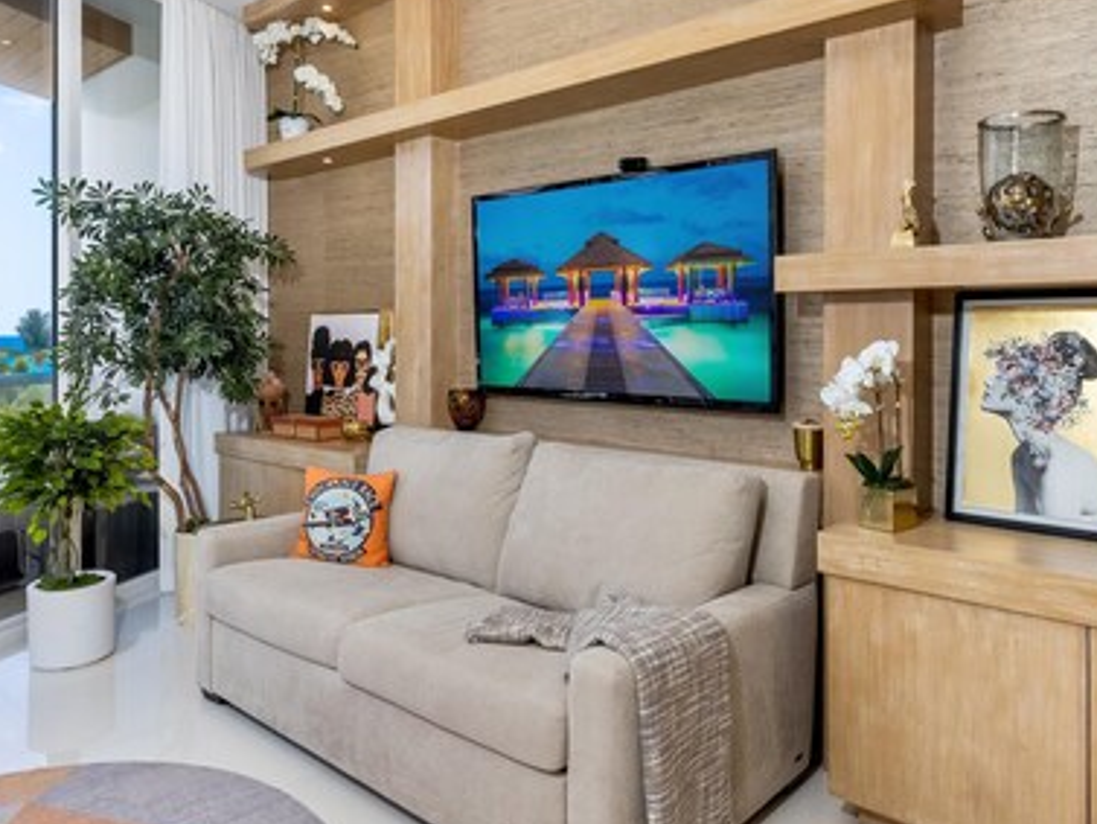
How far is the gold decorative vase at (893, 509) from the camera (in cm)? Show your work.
Edge pixels: (858, 510), (919, 510)
Real size ~ 16.0 cm
Size in pixels = 919 - 858 = 61 px
Focal length ~ 840 px
Distance from the camera = focal length * real size / size in pixels = 840 * 16.0 / 61 = 220.3 cm
